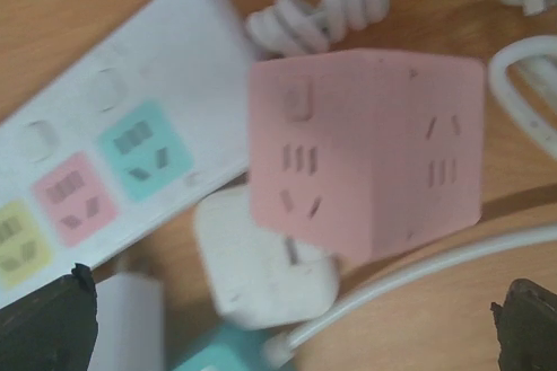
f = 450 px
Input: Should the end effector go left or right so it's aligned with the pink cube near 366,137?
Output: right
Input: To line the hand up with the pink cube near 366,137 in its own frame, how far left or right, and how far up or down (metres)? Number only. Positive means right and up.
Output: 0.02, 0.02
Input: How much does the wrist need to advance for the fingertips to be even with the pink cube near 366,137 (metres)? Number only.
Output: 0.04
